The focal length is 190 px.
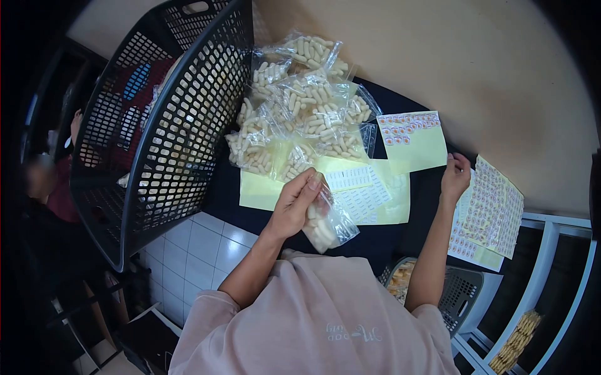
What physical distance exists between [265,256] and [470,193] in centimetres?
70.1

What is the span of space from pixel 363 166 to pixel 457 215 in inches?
16.14

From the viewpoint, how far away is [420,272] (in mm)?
336

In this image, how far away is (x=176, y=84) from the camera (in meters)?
0.18

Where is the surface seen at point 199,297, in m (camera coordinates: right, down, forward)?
(-0.208, 0.187, 0.281)

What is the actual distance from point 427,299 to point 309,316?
0.28 metres

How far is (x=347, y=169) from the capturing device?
0.47m

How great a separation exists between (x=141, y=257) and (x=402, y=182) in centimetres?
254.3

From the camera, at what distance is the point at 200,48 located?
0.18 m

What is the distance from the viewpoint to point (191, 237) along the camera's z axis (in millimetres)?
1434

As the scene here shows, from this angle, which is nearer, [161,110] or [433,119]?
[161,110]

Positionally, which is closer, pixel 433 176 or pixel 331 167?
pixel 331 167

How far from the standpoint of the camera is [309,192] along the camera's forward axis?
257mm

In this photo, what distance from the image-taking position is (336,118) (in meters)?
0.40

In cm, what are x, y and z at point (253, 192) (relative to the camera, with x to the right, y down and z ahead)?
(-14.9, -1.2, 48.0)

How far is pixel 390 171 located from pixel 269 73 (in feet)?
1.24

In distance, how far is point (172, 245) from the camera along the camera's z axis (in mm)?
1468

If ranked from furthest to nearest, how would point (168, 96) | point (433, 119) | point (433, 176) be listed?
point (433, 176), point (433, 119), point (168, 96)

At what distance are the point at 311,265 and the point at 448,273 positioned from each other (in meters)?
0.93

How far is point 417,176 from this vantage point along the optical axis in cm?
47.6

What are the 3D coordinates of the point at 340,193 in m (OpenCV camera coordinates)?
(0.072, -0.008, 0.467)

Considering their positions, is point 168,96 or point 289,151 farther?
point 289,151

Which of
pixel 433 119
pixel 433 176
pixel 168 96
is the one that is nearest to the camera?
pixel 168 96
